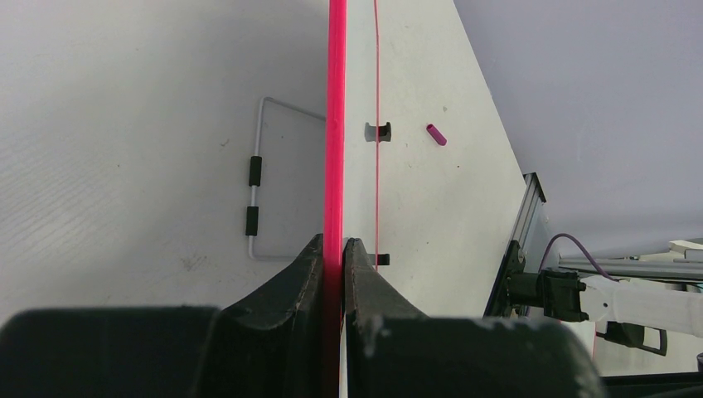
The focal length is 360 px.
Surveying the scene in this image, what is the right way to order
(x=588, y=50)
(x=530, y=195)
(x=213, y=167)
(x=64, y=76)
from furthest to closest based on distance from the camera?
(x=530, y=195) > (x=588, y=50) > (x=213, y=167) > (x=64, y=76)

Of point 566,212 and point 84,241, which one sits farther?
point 566,212

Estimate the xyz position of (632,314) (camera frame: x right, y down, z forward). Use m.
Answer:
(0.401, 0.157, 0.501)

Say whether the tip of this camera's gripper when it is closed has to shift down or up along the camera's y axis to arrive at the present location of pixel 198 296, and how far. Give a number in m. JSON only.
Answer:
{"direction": "down", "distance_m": 0.057}

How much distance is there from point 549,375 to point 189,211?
0.961ft

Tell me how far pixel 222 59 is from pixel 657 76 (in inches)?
27.50

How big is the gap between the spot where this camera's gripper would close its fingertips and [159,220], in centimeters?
18.3

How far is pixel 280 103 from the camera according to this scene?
35.4 centimetres

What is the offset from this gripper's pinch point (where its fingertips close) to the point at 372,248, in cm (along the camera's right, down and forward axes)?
(3.3, 3.6, 27.7)

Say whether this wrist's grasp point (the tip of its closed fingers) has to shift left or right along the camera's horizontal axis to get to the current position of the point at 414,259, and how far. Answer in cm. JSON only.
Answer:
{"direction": "right", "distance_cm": 9.5}

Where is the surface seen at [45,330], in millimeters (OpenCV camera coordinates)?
(-29, 12, 34)

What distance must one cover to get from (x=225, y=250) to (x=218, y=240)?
0.038 ft

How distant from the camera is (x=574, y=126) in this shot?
71.9 cm

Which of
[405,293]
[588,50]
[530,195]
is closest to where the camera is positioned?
[405,293]

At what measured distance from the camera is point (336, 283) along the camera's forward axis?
0.369 ft

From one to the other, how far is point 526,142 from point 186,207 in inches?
29.32

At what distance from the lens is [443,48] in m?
0.595

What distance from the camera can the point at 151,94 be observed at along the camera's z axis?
0.271 metres

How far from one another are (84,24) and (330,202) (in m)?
0.251

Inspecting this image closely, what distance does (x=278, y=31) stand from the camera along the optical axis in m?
0.359

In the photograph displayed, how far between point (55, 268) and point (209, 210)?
0.349 feet

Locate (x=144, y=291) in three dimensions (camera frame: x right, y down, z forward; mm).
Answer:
(-149, 64, 258)

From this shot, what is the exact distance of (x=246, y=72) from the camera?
1.084ft

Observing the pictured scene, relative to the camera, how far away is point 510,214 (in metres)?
0.747

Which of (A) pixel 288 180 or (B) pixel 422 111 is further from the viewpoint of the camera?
(B) pixel 422 111

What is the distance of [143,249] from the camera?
0.260 metres

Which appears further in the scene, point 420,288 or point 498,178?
point 498,178
